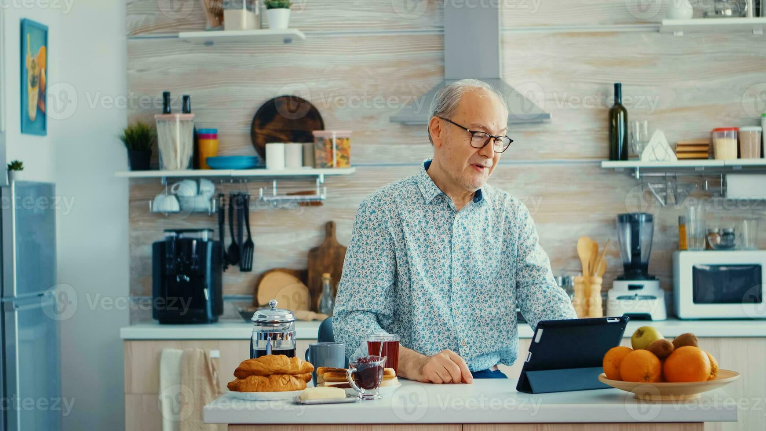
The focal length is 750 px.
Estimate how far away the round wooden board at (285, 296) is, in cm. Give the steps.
Edges: (255, 294), (309, 294)
Actual span ≈ 26.8 cm
Apparent span = 309 - 255 = 54 px
Distance from the camera = focal length × actual span / apparent span = 750 × 26.8 / 54 = 372.2 cm
